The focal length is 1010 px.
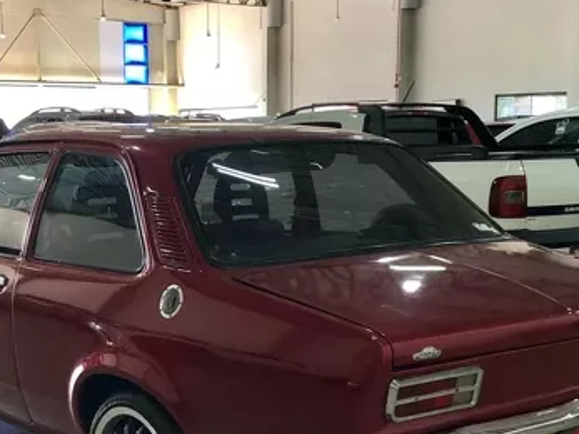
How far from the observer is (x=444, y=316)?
305 centimetres

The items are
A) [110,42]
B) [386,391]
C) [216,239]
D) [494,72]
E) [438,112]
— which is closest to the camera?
[386,391]

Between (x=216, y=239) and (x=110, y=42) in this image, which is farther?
(x=110, y=42)

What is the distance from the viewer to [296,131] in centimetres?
426

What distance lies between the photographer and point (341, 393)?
2.83 metres

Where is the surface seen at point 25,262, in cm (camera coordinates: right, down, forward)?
(-107, 19, 404)

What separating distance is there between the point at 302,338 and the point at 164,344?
569 millimetres

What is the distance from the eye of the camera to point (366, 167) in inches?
169

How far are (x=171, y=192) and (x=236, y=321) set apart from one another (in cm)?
68

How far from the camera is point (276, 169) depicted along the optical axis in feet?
13.1

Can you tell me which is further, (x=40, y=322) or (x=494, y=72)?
(x=494, y=72)

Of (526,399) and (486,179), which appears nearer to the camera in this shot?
(526,399)

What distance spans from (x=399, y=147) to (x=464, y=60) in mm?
20882

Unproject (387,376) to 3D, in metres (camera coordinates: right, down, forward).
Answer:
(0.27, 0.45, 2.81)

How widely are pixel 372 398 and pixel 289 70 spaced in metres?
28.2

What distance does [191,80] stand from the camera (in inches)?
1396

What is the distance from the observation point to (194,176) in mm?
3689

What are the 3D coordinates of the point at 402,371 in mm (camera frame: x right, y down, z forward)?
(319, 436, 2839)

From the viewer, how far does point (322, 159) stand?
417 cm

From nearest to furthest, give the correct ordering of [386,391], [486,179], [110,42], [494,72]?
[386,391] < [486,179] < [494,72] < [110,42]

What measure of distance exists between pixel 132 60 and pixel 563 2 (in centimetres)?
1693

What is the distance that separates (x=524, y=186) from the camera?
7.04m

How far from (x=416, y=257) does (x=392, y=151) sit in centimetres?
90
